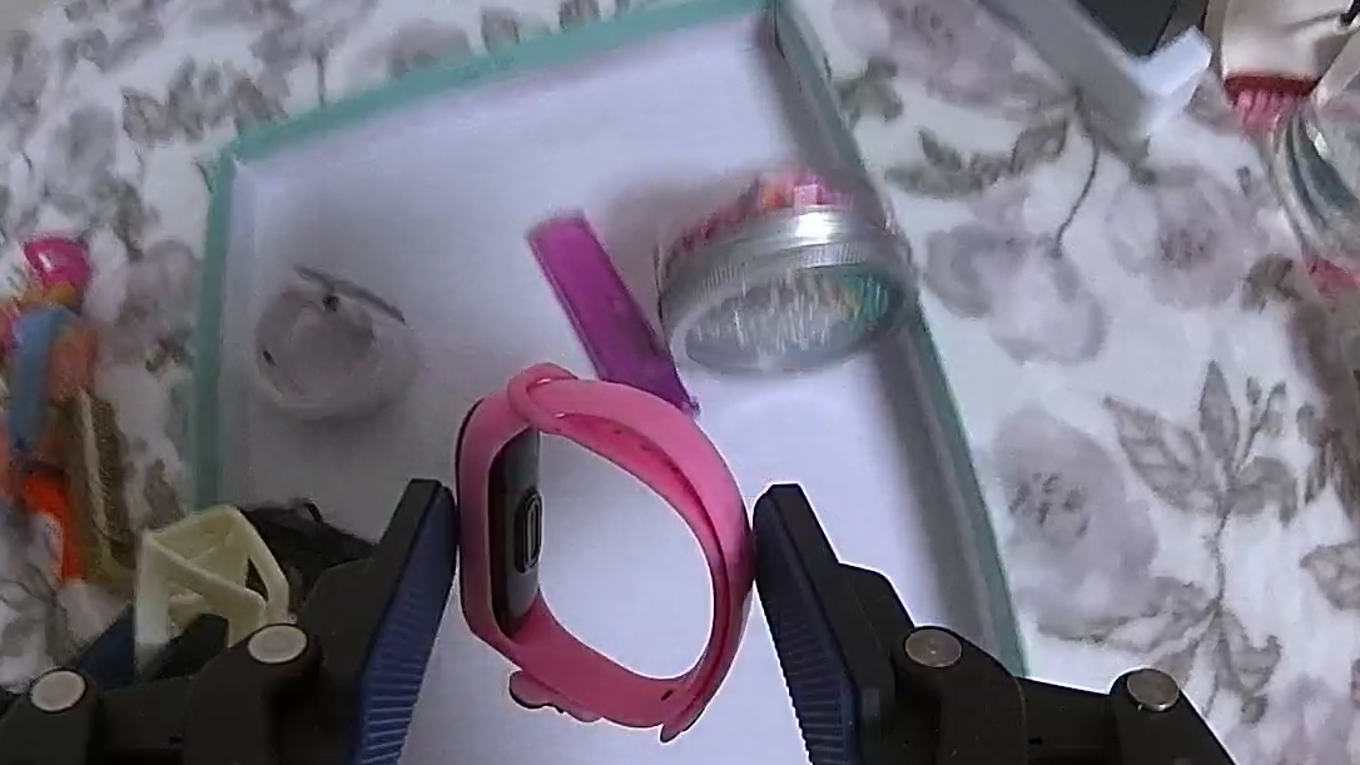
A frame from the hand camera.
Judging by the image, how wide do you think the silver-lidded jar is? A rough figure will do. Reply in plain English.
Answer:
Somewhere near 6 centimeters.
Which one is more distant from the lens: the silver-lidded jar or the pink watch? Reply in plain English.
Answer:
The silver-lidded jar is further away.
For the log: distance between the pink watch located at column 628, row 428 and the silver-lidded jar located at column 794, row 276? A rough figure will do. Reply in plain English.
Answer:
Somewhere around 8 centimeters.
